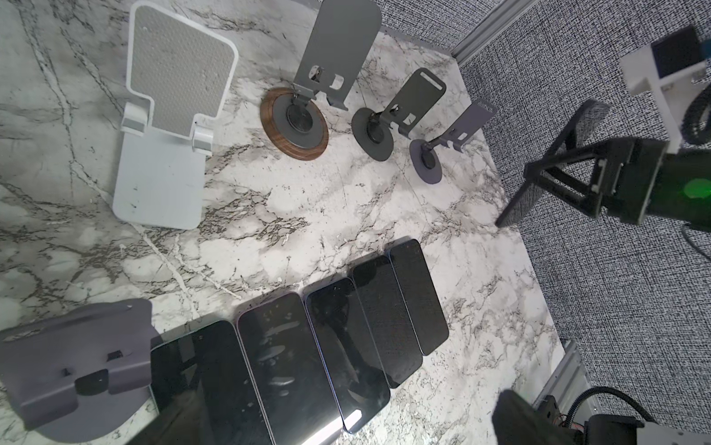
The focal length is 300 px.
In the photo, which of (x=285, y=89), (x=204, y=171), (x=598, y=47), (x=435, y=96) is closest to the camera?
(x=204, y=171)

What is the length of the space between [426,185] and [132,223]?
17.02 inches

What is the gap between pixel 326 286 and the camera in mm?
338

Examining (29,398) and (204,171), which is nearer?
(29,398)

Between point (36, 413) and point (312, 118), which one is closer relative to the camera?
point (36, 413)

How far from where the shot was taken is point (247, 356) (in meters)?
0.26

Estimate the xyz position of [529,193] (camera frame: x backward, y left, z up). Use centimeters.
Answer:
(-35.6, -20.2, 3.1)

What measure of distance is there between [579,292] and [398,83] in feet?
1.98

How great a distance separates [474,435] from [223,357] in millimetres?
376

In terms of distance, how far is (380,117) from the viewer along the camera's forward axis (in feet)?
1.39

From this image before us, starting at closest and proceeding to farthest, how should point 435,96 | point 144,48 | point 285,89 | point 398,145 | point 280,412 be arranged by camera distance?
point 144,48 → point 280,412 → point 285,89 → point 435,96 → point 398,145

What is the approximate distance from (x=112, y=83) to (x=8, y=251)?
0.16m

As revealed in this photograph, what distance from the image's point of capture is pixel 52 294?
0.678 ft

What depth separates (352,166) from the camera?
1.435 ft

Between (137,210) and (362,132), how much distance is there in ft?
1.04

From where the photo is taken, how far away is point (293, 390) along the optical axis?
0.918 feet

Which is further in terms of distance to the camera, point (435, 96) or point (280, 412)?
point (435, 96)

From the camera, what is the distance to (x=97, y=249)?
23.0cm

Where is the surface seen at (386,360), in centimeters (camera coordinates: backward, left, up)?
(-35.9, -3.8, -15.8)

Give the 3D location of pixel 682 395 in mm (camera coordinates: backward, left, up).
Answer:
(-596, -648, -320)

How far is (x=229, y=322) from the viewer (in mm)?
263

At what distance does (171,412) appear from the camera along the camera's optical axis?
0.246ft

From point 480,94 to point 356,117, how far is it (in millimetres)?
504
